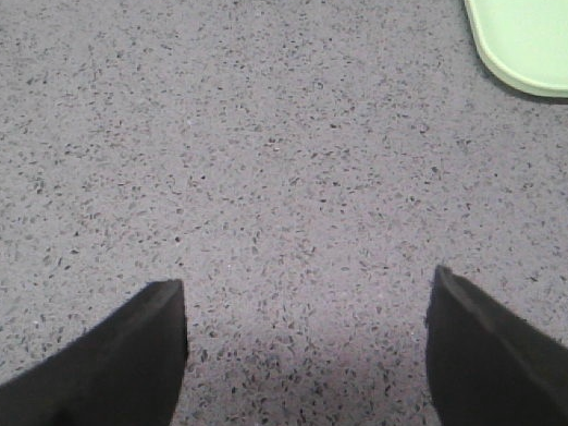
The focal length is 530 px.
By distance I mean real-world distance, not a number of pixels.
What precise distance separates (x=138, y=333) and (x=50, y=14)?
25.7cm

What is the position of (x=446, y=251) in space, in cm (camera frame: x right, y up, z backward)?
(7.0, -1.6, -23.0)

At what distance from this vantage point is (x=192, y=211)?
234 mm

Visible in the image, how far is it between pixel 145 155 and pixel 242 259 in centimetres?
6.9

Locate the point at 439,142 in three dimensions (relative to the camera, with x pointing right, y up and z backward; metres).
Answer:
(0.076, 0.035, -0.258)

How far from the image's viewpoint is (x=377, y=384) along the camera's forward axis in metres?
0.20

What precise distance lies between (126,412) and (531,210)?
0.21 meters

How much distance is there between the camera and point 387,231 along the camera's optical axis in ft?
0.76

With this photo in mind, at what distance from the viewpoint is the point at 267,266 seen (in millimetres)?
223

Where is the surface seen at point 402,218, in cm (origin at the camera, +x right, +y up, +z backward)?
(5.3, -0.2, -23.6)

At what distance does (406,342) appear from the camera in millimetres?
209

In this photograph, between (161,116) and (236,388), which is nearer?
(236,388)

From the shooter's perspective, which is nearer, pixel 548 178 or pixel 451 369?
pixel 451 369

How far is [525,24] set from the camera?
11.84 inches

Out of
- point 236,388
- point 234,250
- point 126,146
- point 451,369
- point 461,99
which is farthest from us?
point 461,99

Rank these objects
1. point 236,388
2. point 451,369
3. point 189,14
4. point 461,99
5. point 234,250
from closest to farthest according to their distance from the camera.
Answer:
point 451,369 < point 236,388 < point 234,250 < point 461,99 < point 189,14

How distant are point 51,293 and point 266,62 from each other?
0.15 metres

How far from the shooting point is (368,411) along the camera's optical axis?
19.7cm

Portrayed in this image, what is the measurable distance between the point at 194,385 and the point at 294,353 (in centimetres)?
3.8

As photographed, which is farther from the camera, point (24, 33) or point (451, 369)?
point (24, 33)

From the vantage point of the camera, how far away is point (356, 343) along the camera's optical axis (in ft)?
0.68

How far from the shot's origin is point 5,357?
7.97 inches

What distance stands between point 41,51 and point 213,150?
109 millimetres
